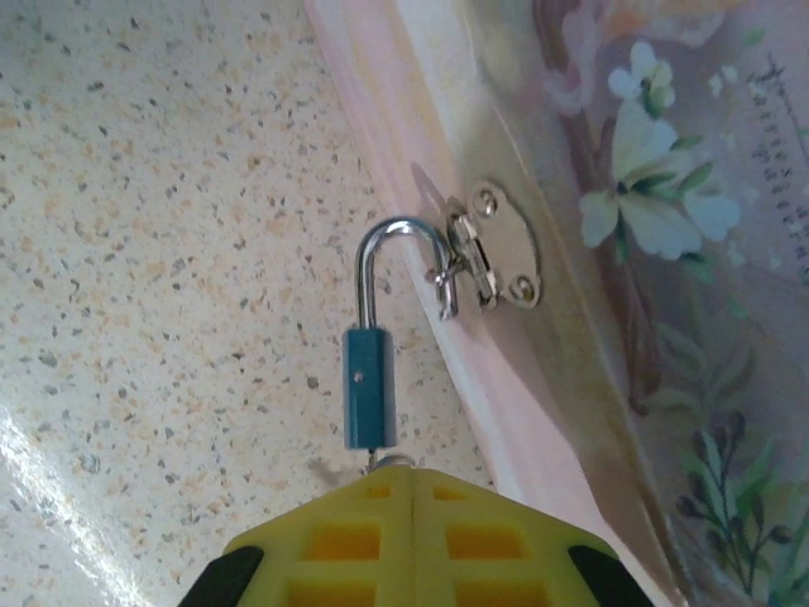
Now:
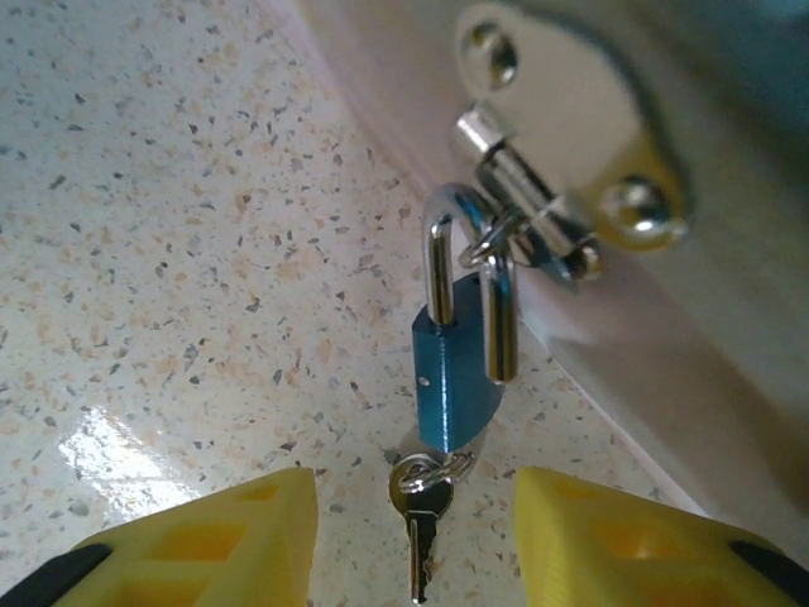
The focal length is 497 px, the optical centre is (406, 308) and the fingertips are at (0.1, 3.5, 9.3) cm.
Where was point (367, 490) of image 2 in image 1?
[288, 401]
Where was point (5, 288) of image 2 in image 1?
[21, 159]
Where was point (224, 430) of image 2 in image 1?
[190, 331]
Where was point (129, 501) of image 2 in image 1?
[95, 364]
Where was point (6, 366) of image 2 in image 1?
[6, 225]
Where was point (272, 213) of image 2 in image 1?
[274, 180]
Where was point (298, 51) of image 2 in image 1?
[328, 64]
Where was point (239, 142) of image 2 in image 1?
[263, 115]
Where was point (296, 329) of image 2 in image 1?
[268, 272]
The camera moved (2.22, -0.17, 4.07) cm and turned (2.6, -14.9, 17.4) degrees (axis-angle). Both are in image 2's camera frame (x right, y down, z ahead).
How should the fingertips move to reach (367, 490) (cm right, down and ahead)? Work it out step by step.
Same point in image 1: (288, 401)
Lens distortion: small
Without the rotation = (288, 401) rotated by (-2.6, 14.9, -17.4) degrees = (453, 434)
Disparity in x = 453 - 367 = 86 px
Pixels from centre = 453 - 406 = 47 px
Depth = (focal length · move right - pixels from centre · move ahead) / disparity = (497 · 2.22 - 47 · 4.07) / 86 = (1103.34 - 191.29) / 86 = 912.05 / 86 = 10.6 cm
Right of the camera = (x - centre x) · depth / focal length = (367 - 406) · 10.6 / 497 = -0.8 cm
Down from the camera = (y - centre y) · depth / focal length = (490 - 308) · 10.6 / 497 = 3.9 cm
From the fingertips = (right, down, depth) - fingertips = (-0.8, 3.9, 10.6) - (0.1, 3.5, 9.3) = (-0.9, 0.4, 1.3) cm
Would closing now pinch that exact spot? maybe
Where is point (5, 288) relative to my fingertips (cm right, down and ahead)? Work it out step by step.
Same point in image 1: (21, 159)
Lens distortion: small
Without the rotation = (21, 159) rotated by (-2.6, 14.9, -17.4) degrees = (179, 288)
Disparity in x = 179 - 5 = 174 px
Pixels from centre = 179 - 406 = -227 px
Depth = (focal length · move right - pixels from centre · move ahead) / disparity = (497 · 2.22 - (-227) · 4.07) / 174 = (1103.34 - (-923.89)) / 174 = 2027.23 / 174 = 11.7 cm
Right of the camera = (x - centre x) · depth / focal length = (5 - 406) · 11.7 / 497 = -9.4 cm
Down from the camera = (y - centre y) · depth / focal length = (288 - 308) · 11.7 / 497 = -0.5 cm
From the fingertips = (right, down, depth) - fingertips = (-9.4, -0.5, 11.7) - (0.1, 3.5, 9.3) = (-9.5, -4.0, 2.4) cm
Would closing now pinch that exact spot? no
